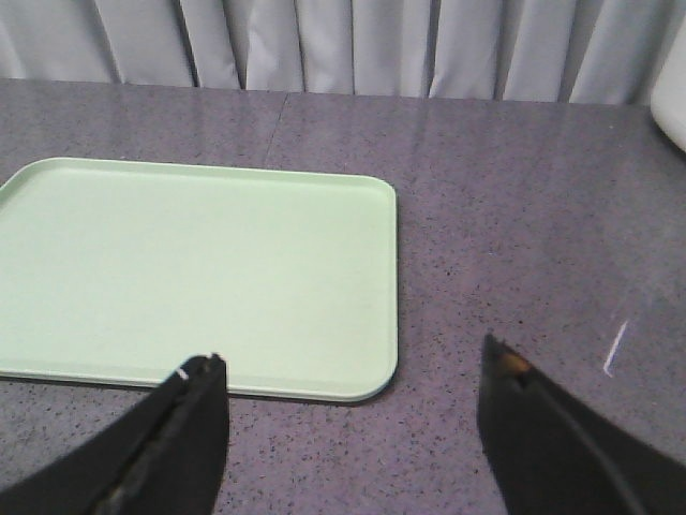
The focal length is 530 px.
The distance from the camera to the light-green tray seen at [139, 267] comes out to 433 mm.
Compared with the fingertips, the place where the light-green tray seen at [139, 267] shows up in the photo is higher.
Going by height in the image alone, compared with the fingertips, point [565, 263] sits higher.
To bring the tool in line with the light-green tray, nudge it left.
